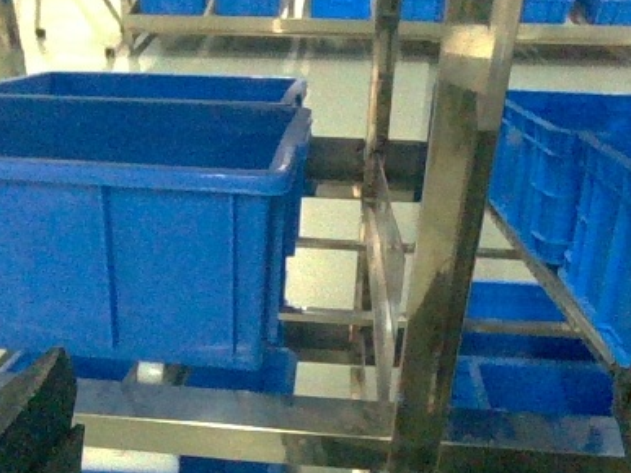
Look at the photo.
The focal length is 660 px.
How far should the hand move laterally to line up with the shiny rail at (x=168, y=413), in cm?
Left: 10.5 centimeters
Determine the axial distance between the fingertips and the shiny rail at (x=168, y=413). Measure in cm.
About 28.7 centimeters
